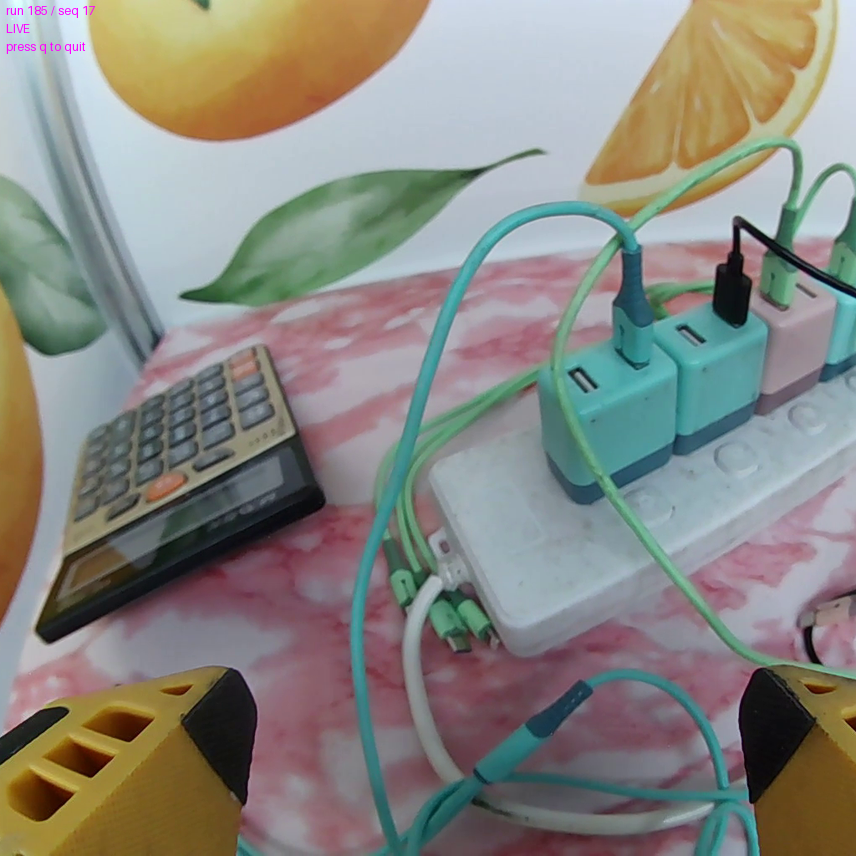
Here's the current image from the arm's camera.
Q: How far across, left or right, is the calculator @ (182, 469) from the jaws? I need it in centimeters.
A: 13.8 cm left.
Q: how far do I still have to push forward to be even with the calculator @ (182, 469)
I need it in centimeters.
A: About 15.1 cm.
